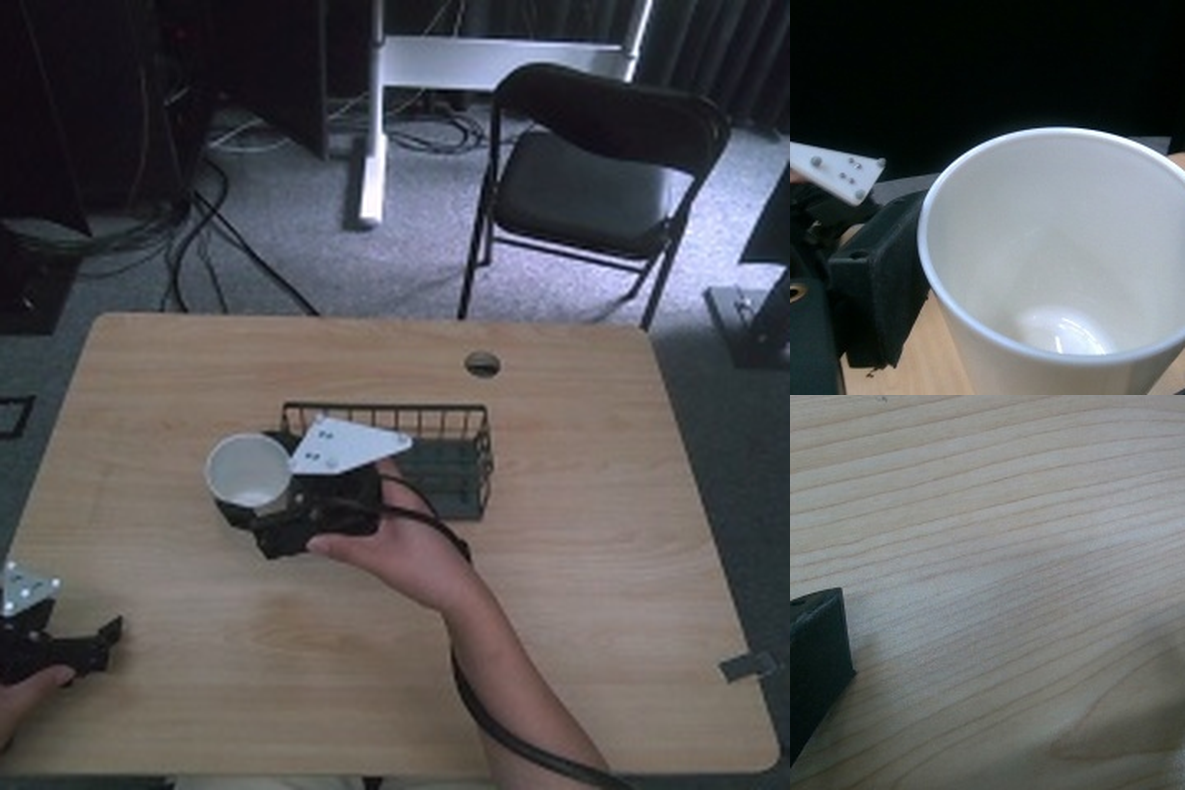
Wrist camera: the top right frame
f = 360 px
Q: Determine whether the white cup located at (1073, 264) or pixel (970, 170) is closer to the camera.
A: pixel (970, 170)
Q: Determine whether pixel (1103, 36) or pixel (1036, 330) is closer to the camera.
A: pixel (1036, 330)
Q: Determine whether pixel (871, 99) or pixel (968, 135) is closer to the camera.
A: pixel (871, 99)
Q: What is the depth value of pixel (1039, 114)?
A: 115.9 cm
